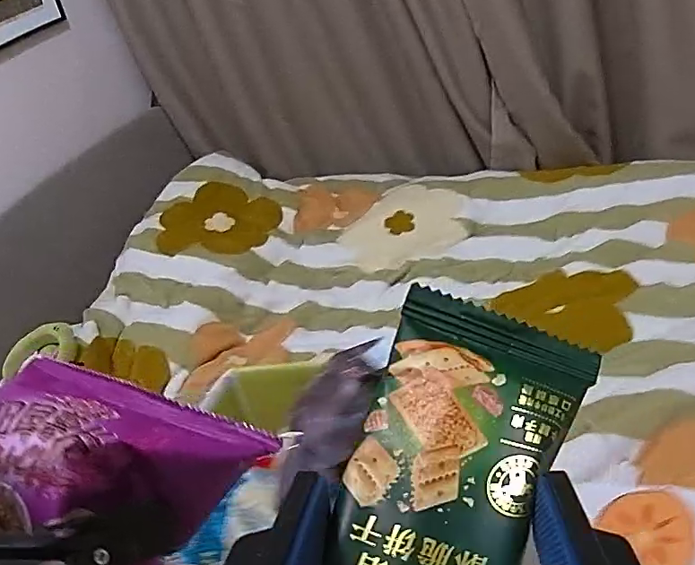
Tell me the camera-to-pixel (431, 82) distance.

134 centimeters

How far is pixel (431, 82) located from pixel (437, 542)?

138 centimeters

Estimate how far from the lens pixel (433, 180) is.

131 centimeters

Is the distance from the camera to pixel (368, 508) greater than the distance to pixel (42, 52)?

no

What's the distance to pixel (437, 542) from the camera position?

10 centimeters

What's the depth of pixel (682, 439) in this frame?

57 centimeters

